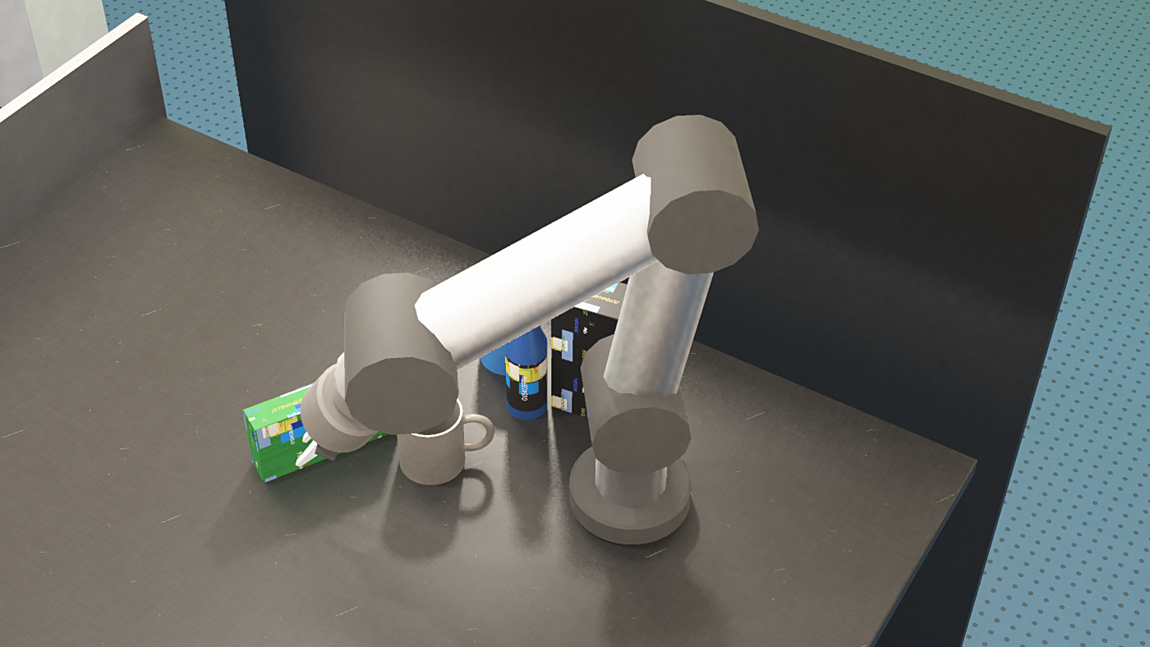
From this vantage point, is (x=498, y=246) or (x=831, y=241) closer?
(x=831, y=241)

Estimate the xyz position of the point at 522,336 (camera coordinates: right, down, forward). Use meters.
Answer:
(-0.062, 0.015, 2.033)

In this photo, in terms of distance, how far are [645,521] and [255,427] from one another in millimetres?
465

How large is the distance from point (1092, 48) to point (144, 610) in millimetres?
2878

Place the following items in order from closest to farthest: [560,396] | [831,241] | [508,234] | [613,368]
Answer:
[613,368], [560,396], [831,241], [508,234]

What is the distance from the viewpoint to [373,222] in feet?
7.835

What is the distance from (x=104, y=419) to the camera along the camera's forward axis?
2113 mm

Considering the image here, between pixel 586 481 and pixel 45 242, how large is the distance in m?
0.872

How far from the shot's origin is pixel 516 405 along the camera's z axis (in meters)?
2.107

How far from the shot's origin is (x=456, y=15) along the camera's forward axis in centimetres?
237.1

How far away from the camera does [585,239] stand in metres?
1.663

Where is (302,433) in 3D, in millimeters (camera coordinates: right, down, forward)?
(-323, 131, 2021)

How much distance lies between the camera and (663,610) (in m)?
1.915

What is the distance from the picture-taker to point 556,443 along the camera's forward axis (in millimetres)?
2093

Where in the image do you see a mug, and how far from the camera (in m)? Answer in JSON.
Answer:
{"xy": [441, 448], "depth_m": 2.002}

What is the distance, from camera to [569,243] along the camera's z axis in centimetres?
166.3

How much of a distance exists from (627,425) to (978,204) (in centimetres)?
56.0

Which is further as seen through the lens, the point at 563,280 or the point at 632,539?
the point at 632,539
